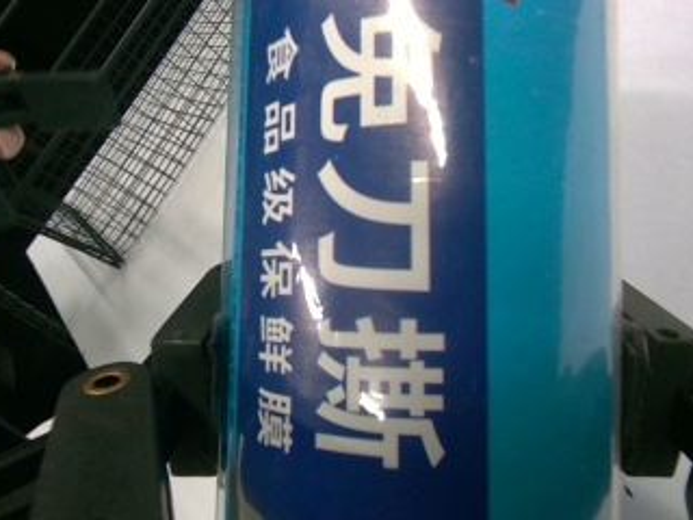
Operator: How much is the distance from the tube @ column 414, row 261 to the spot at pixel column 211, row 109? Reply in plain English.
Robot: About 343 millimeters, straight-line.
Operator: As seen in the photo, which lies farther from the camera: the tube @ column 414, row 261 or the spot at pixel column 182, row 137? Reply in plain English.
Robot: The spot at pixel column 182, row 137 is further away.
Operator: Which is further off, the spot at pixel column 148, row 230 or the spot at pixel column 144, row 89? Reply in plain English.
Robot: Looks like the spot at pixel column 144, row 89.
